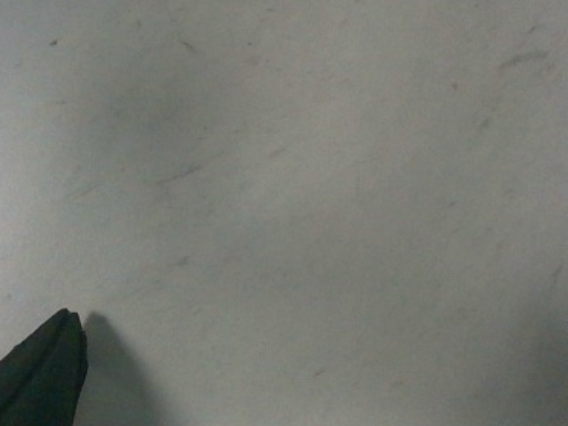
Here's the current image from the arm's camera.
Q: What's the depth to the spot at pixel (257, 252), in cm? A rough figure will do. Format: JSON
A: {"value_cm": 11}
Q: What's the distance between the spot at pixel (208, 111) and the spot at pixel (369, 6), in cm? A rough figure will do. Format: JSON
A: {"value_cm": 4}
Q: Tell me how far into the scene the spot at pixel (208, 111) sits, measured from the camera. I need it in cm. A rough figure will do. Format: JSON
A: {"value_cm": 11}
